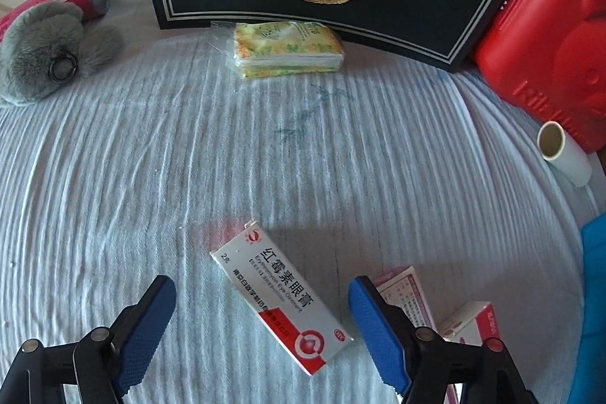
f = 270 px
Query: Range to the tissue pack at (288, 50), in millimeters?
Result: 157 mm.
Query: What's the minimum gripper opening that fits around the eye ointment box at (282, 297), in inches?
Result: 1.0 in.
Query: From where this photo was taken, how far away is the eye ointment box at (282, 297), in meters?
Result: 0.113 m.
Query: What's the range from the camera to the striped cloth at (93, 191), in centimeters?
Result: 14.4 cm.
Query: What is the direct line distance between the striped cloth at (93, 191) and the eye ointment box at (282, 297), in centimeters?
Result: 12.8 cm.
